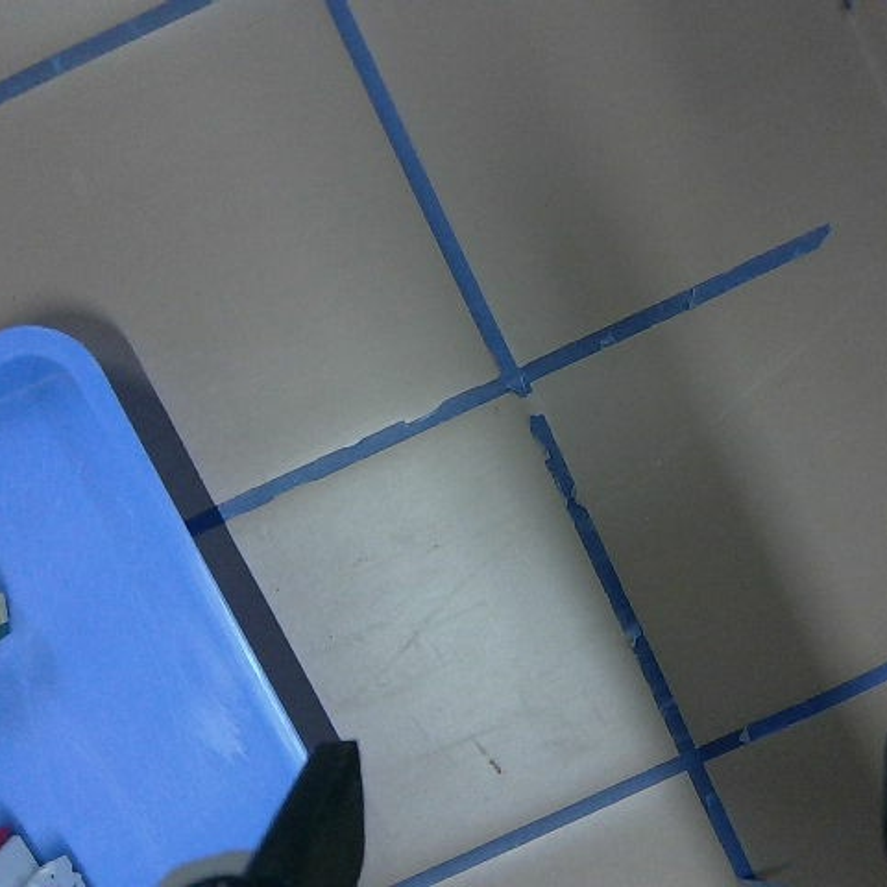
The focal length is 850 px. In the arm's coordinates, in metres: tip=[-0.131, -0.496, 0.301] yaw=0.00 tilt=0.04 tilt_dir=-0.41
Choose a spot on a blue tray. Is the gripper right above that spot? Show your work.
Blue tray: pixel (128, 734)
Going straight down, the gripper lands at: (551, 483)
Error right in the image: about -0.234 m
Error up in the image: about -0.136 m
Image right, in the arm's axes = (cos(yaw), sin(yaw)) = (cos(0.00), sin(0.00)) = (1.000, 0.000)
Image up, in the arm's axes = (-sin(yaw), cos(yaw)) = (0.000, 1.000)
Move = error right * image right + error up * image up = -0.234 * (1.000, 0.000) + (-0.136) * (0.000, 1.000) = (-0.234, -0.136) m
Goal = tip + move = (-0.131, -0.496) + (-0.234, -0.136) = (-0.365, -0.632) m
Distance to move = sqrt((-0.234)^2 + (-0.136)^2) = 0.271 m
Lined up (within 0.02 m)? 0.271 >= 0.02, so no
